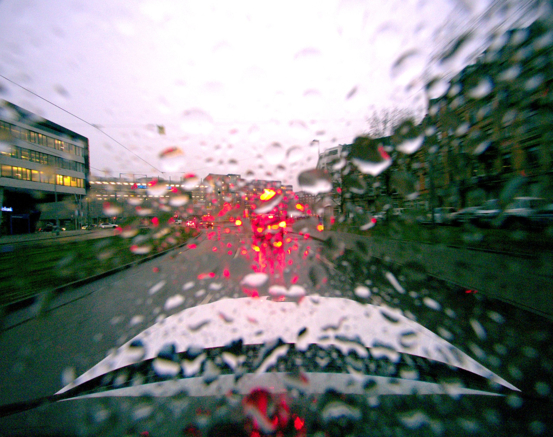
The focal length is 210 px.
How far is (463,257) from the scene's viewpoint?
6.02 meters

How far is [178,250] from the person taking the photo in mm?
10662

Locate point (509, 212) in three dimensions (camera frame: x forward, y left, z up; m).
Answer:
(10.53, -11.68, 0.24)

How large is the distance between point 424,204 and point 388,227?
92.6ft

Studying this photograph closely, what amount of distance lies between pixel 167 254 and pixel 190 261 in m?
2.73

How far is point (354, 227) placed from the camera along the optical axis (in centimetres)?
2113

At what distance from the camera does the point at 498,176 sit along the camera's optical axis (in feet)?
78.3

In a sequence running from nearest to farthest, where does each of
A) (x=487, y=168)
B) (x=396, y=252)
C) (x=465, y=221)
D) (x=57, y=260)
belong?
(x=396, y=252)
(x=57, y=260)
(x=465, y=221)
(x=487, y=168)

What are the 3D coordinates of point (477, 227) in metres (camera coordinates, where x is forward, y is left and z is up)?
(11.31, -10.80, -0.58)

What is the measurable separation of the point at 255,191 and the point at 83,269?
42.1m

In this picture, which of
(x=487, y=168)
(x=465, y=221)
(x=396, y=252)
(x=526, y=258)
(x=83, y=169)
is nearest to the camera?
(x=526, y=258)

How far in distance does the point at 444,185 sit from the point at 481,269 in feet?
116

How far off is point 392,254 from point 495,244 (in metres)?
3.29

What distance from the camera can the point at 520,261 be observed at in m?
5.21

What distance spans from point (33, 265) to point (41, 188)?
50.9 metres

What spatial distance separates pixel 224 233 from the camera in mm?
68089

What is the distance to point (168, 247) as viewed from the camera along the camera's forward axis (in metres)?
10.9

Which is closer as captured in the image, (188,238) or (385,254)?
(385,254)

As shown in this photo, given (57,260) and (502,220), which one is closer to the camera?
(57,260)

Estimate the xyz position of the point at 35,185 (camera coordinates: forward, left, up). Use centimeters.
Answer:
(3932, 4658, 594)

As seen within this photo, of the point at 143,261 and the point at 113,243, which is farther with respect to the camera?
the point at 113,243

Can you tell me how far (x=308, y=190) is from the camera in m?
27.4

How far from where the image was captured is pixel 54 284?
15.7 ft
